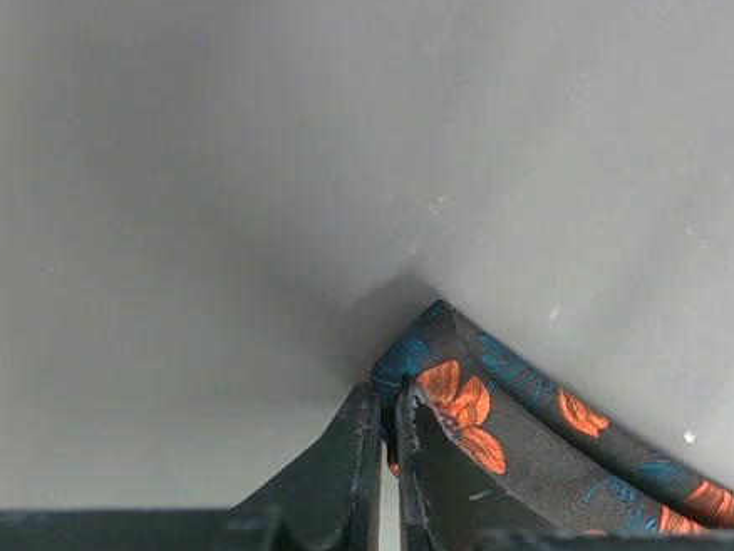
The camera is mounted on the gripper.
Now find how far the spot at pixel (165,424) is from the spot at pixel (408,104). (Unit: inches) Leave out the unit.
3.4
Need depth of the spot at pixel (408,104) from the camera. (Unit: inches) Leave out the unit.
5.3
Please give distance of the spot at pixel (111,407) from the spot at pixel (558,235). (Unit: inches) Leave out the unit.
4.2
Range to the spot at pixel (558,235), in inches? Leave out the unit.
6.1
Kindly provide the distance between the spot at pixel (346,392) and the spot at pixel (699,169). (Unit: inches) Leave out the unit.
4.0
